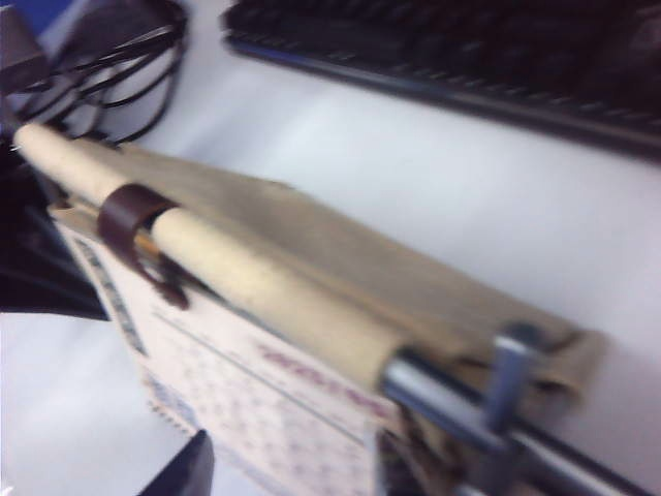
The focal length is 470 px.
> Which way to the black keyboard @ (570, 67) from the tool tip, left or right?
Right, judging by the image.
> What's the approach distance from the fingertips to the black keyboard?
17.9 centimetres from the fingertips.
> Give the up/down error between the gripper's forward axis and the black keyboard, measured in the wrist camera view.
Move 3.6 centimetres up.
